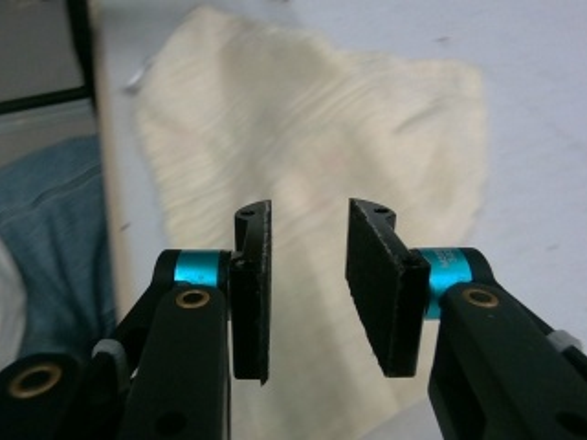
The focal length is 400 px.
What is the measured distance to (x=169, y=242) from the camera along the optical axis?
203 millimetres

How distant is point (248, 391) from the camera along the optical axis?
0.516 ft

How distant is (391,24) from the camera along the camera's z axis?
33.1 centimetres

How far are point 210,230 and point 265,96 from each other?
117 mm

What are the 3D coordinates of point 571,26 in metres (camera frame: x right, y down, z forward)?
(0.213, -0.149, 0.319)

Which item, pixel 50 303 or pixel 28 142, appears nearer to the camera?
pixel 50 303

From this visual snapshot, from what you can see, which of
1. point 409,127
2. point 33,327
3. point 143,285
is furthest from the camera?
point 33,327

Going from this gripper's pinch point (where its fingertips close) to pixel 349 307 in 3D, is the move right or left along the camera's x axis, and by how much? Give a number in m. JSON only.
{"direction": "right", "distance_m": 0.023}

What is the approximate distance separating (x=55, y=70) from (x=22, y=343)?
1562 millimetres

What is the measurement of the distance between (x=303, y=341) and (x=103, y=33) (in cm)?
32.7

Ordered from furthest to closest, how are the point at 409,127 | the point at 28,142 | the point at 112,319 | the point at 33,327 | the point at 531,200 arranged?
the point at 28,142 > the point at 112,319 > the point at 33,327 > the point at 409,127 > the point at 531,200

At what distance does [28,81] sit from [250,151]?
1615mm

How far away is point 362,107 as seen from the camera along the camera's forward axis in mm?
265

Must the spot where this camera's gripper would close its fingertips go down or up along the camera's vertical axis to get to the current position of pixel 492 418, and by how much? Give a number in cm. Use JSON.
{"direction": "down", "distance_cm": 2.0}

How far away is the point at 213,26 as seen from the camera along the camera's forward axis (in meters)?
0.340

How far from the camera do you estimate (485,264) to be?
8.2 cm

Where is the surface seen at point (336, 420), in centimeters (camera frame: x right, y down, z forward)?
(1.6, 7.5, 15.1)

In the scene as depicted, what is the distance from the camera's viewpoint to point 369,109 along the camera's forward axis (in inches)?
10.38

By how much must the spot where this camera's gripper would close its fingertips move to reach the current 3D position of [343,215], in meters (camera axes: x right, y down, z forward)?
(0.024, -0.009, 0.097)

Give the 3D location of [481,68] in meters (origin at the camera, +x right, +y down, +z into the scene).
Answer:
(0.132, -0.107, 0.288)

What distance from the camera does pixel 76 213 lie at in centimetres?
32.9

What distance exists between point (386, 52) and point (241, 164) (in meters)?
0.154

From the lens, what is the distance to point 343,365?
0.163m

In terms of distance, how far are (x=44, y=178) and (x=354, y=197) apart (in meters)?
0.285

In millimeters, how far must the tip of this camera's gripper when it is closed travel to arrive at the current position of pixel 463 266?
45

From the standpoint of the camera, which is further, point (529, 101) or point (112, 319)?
point (112, 319)
